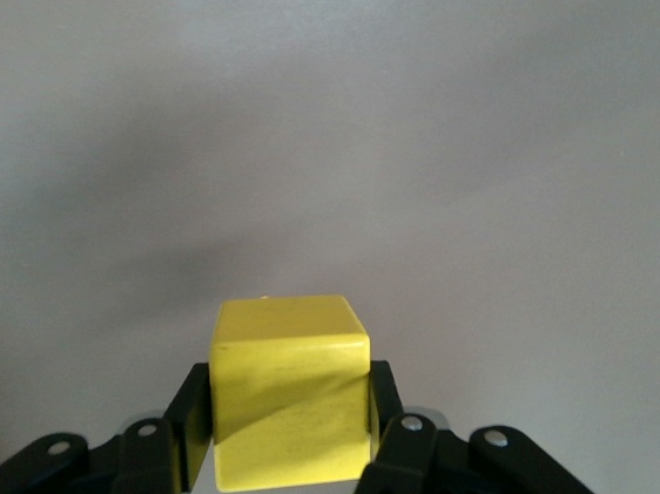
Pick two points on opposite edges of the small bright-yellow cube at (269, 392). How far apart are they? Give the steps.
Actual span ≈ 4.9 cm
Edges: (211, 398), (371, 383)
Span in pixels = √((371 - 211)² + (398 - 383)²) = 161 px
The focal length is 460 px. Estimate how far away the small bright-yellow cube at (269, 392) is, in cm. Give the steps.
Depth = focal length × actual span / span in pixels = 460 × 4.9 / 161 = 14.0 cm
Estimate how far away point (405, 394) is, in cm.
42.0
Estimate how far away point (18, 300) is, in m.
0.334
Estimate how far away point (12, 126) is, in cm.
29.2
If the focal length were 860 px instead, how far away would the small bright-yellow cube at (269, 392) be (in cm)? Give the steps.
Depth = focal length × actual span / span in pixels = 860 × 4.9 / 161 = 26.2 cm
